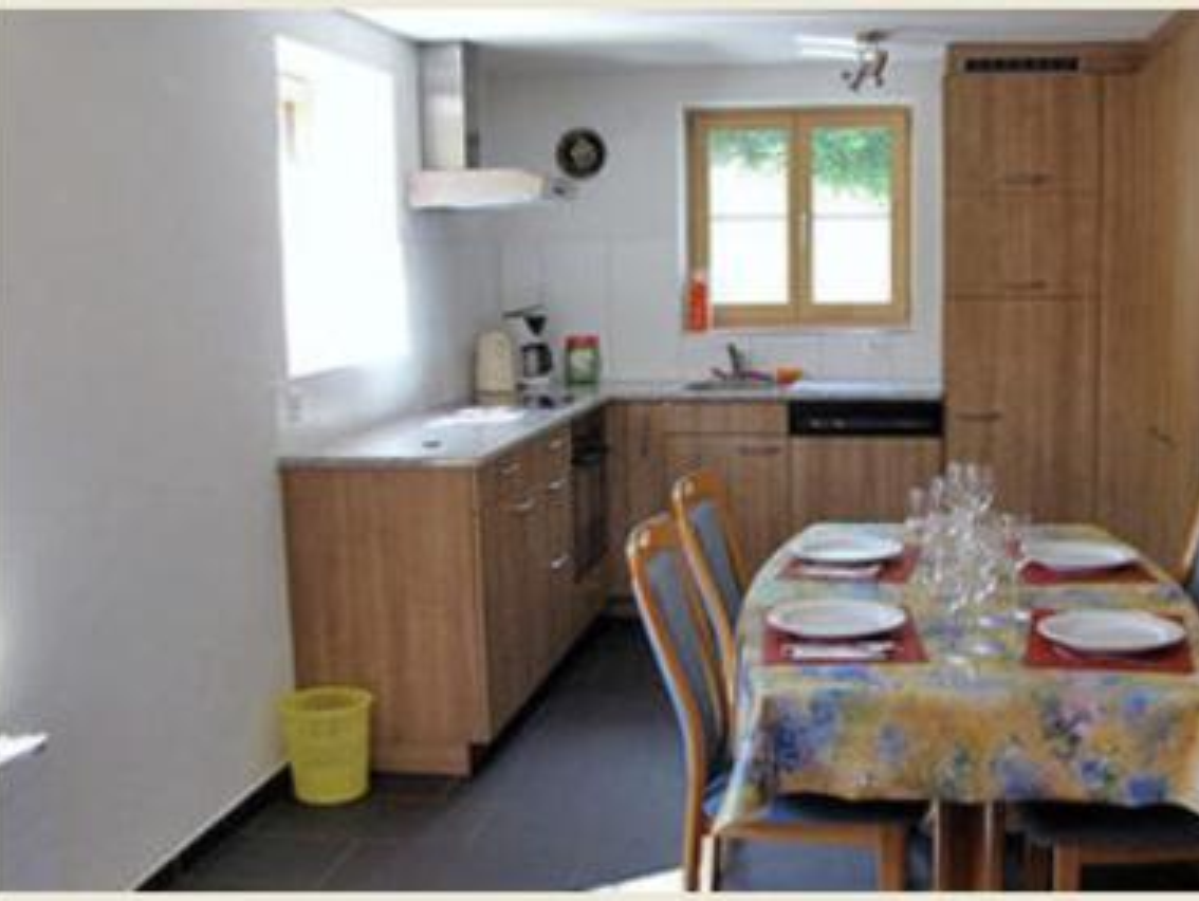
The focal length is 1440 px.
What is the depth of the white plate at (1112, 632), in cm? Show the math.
Endpoints: (1036, 631), (1186, 632)
Actual size ≈ 27.1 cm
Size in pixels = sqrt((1186 - 1036)^2 + (632 - 631)^2) = 150 px
Distance from the camera = focal length * actual size / size in pixels = 1440 * 27.1 / 150 = 260.2 cm
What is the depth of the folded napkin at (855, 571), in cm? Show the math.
Endpoints: (782, 572), (911, 566)
Actual size ≈ 28.0 cm
Size in pixels = sqrt((911 - 782)^2 + (572 - 566)^2) = 129 px
Distance from the camera = focal length * actual size / size in pixels = 1440 * 28.0 / 129 = 312.6 cm
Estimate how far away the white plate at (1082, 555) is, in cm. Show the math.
Endpoints: (1027, 557), (1138, 557)
Actual size ≈ 24.5 cm
Size in pixels = 1138 - 1027 = 111 px
Distance from the camera = focal length * actual size / size in pixels = 1440 * 24.5 / 111 = 317.8 cm
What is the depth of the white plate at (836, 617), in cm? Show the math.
Endpoints: (765, 619), (907, 619)
Actual size ≈ 26.4 cm
Size in pixels = 907 - 765 = 142 px
Distance from the camera = focal length * actual size / size in pixels = 1440 * 26.4 / 142 = 267.7 cm
